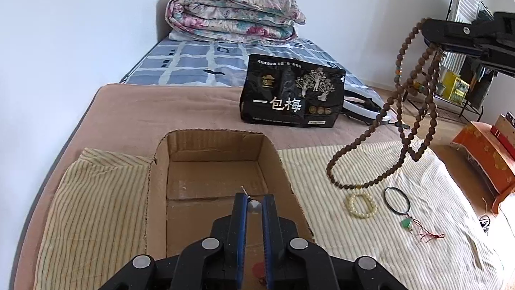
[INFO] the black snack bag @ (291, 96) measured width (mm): 149
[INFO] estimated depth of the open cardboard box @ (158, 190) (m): 0.270
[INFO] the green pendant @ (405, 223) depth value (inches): 12.6
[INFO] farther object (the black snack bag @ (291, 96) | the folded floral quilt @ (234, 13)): folded floral quilt
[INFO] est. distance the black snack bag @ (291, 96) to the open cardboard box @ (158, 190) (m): 0.337
